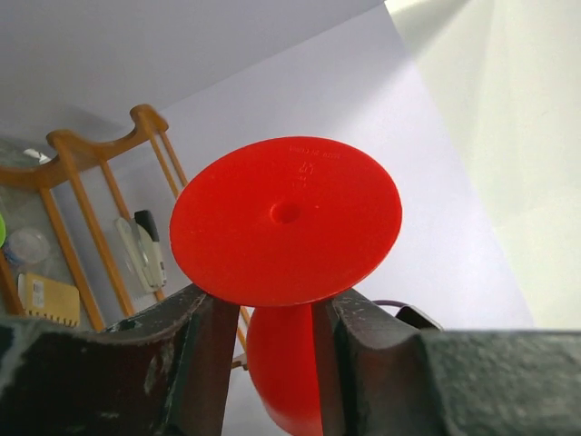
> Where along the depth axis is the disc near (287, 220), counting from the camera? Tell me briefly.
Estimated at 0.110 metres.
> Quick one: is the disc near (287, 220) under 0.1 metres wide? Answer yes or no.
yes
